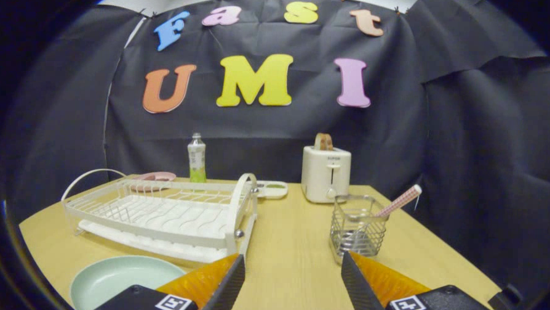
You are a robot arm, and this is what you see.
[INFO] proximity winner pixel (395,176) vs the dish rack located at (162,217): The dish rack located at (162,217)
[INFO] straight-line distance the dish rack located at (162,217) to pixel (292,186): 48.6 cm
[INFO] pixel (250,210) observed depth: 46.4 cm
[INFO] distance camera to pixel (205,286): 8.4 cm
